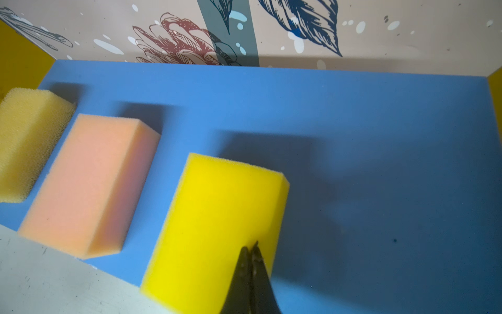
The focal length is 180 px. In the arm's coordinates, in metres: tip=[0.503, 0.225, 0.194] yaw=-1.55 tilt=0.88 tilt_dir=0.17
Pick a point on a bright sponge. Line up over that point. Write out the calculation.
Bright sponge: at (217, 217)
Going straight down, the gripper lands at: (257, 249)
Offset right in the image ≈ -0.019 m
Offset up in the image ≈ 0.018 m
Image right, in the arm's axes = (cos(yaw), sin(yaw)) = (cos(-1.55), sin(-1.55)) = (0.021, -1.000)
Image up, in the arm's axes = (-sin(yaw), cos(yaw)) = (1.000, 0.021)
Move = offset right * image right + offset up * image up = -0.019 * (0.021, -1.000) + 0.018 * (1.000, 0.021) = (0.018, 0.019) m
Goal = tip + move = (0.503, 0.225) + (0.018, 0.019) = (0.521, 0.244) m
Length of the move = sqrt(0.018^2 + 0.019^2) = 0.026 m
Lined up before moving (within 0.02 m)? 0.026 >= 0.02, so no
